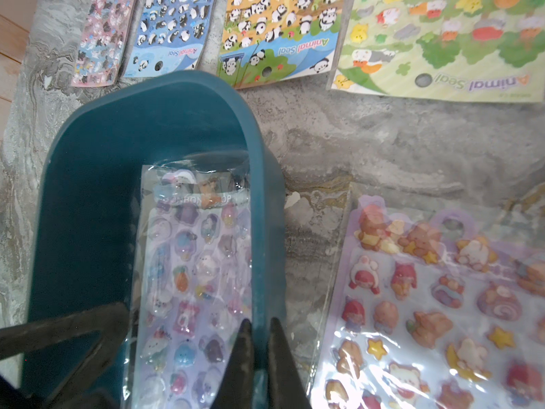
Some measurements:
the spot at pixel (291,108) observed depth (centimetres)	16
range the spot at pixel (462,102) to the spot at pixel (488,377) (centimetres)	12
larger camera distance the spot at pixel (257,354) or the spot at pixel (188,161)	spot at pixel (188,161)
